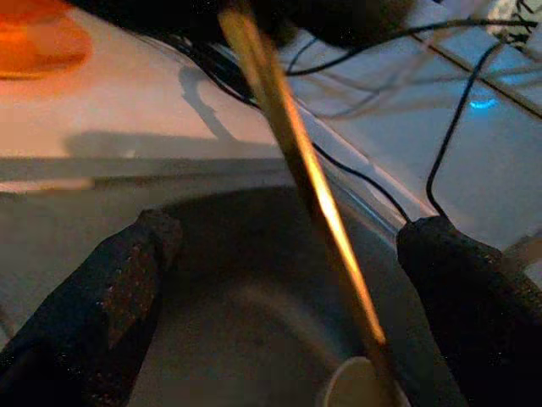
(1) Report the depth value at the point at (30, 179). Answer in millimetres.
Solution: roughly 170 mm
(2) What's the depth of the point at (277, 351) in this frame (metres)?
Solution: roughly 0.397 m
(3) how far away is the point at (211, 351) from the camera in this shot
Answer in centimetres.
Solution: roughly 35.3 cm
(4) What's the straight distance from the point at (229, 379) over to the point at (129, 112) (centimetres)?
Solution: roughly 27.3 cm
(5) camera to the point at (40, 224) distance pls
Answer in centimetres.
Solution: roughly 15.4 cm
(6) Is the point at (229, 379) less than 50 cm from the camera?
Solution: yes
